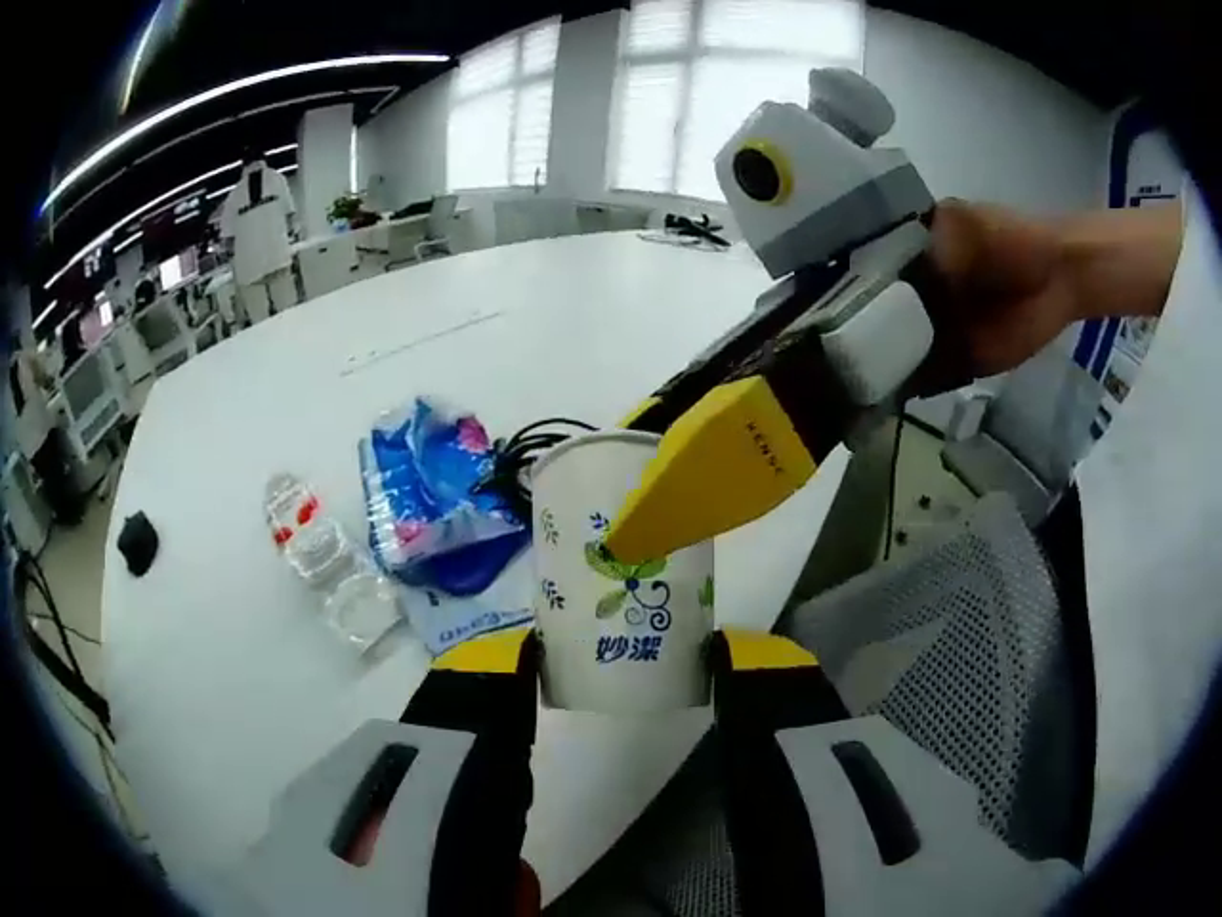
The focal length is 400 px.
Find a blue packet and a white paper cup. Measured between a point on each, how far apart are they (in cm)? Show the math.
Blue packet: pixel (430, 507), depth ≈ 24.2 cm
White paper cup: pixel (640, 631), depth ≈ 9.5 cm
Gap across the image ≈ 13.2 cm
Depth gap = 24.2 − 9.5 = 14.7 cm
Straight-line distance = √(gap across the image² + depth gap²) = √(13.2² + 14.7²) = 19.8 cm
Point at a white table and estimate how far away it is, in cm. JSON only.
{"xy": [478, 363], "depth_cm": 48.5}
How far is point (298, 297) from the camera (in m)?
2.089
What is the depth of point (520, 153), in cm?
293.9
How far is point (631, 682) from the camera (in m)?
0.090
